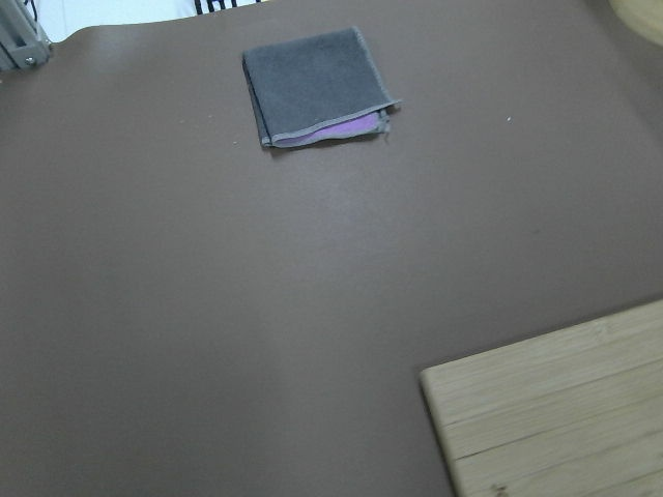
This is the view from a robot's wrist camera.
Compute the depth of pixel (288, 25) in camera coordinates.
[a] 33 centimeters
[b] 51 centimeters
b
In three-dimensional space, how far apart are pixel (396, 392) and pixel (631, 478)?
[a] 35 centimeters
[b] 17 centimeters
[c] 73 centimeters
b
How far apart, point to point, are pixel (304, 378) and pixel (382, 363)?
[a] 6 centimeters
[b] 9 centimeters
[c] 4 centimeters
a
